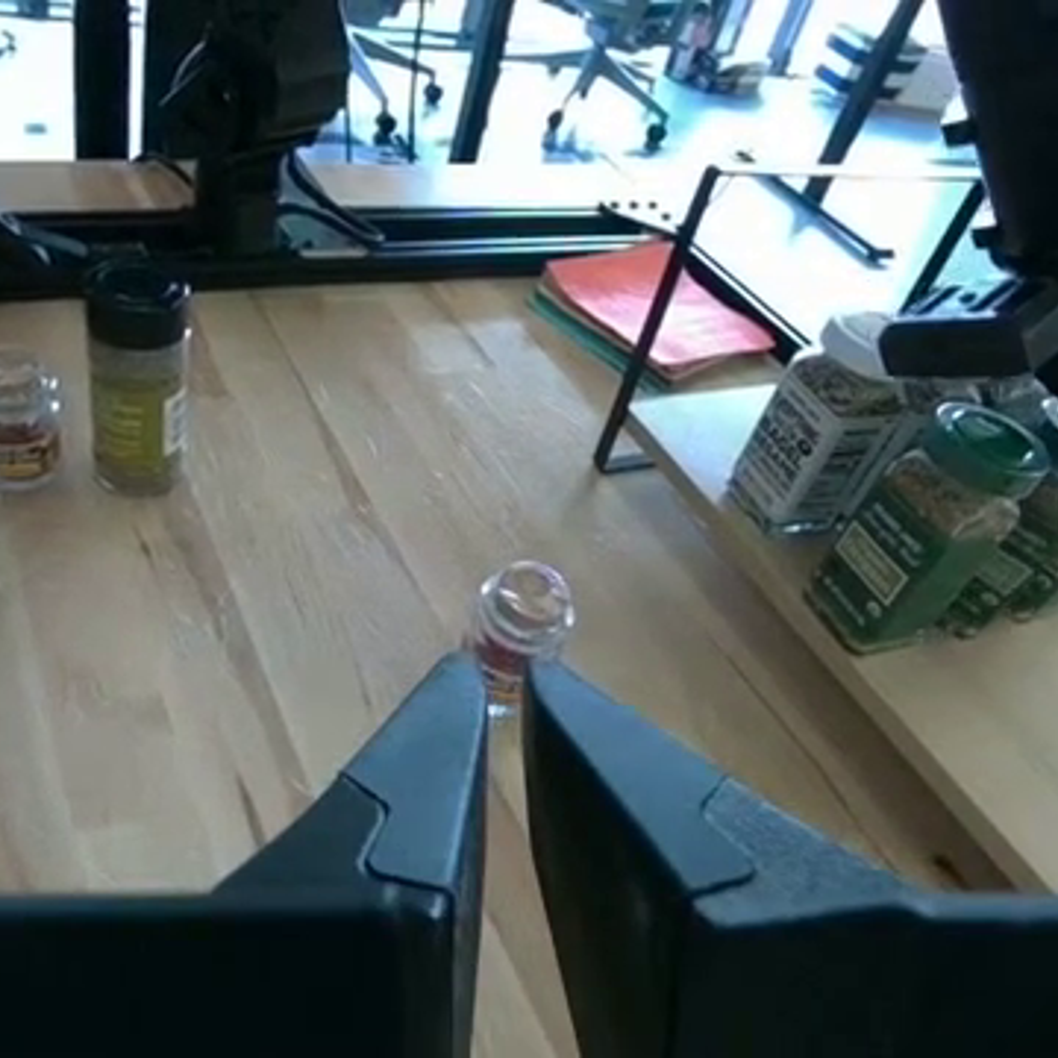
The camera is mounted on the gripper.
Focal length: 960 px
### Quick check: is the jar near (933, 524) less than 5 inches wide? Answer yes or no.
Yes.

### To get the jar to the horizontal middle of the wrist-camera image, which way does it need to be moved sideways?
Left.

